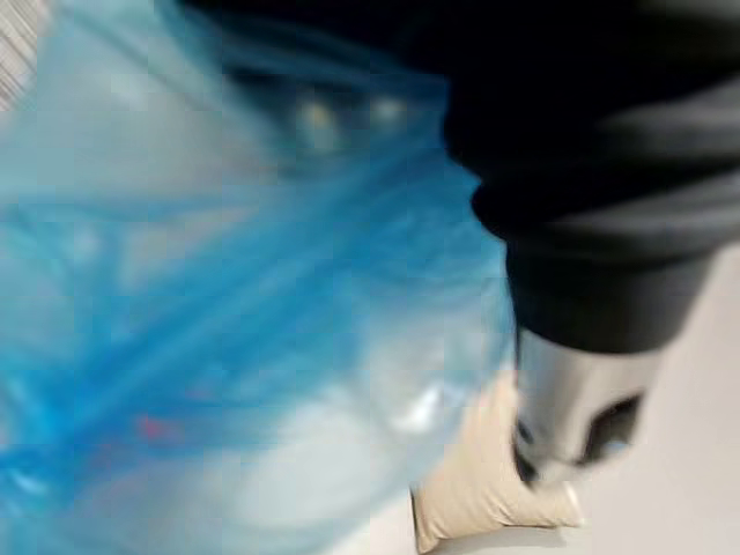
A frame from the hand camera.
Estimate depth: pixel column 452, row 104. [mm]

73

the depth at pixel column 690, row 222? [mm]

67

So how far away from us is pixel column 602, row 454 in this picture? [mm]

167

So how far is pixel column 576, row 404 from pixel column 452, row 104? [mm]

83

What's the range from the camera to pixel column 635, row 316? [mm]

77

